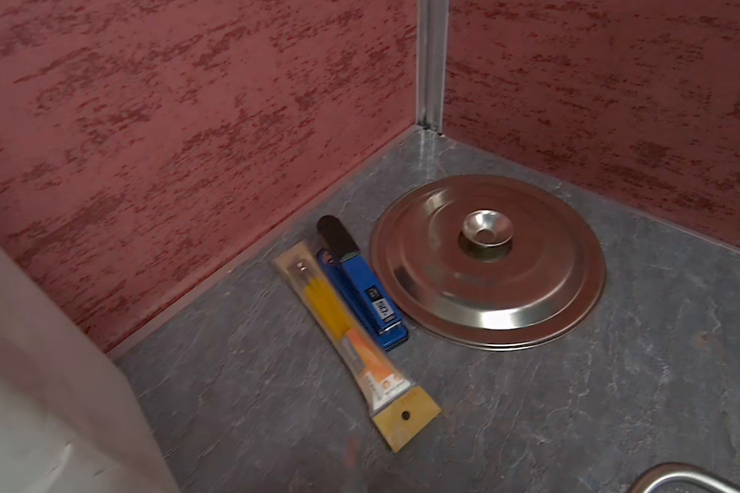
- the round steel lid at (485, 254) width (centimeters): 25.7
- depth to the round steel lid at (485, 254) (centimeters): 44.8
